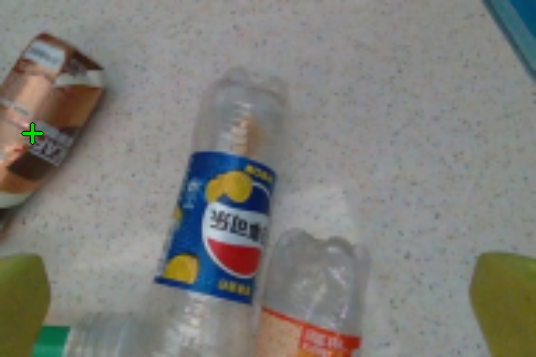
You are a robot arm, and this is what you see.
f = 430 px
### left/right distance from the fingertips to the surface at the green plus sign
left by 14.3 centimetres

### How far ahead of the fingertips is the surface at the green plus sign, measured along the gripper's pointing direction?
17.1 centimetres

